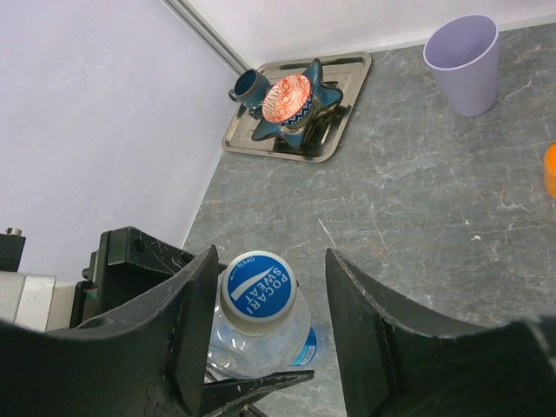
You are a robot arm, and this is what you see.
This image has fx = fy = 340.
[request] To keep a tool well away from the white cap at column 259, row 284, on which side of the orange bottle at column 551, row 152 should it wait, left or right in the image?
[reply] right
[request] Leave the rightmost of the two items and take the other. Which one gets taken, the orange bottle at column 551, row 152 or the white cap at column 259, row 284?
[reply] the white cap
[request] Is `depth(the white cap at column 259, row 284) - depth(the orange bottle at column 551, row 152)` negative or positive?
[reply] negative
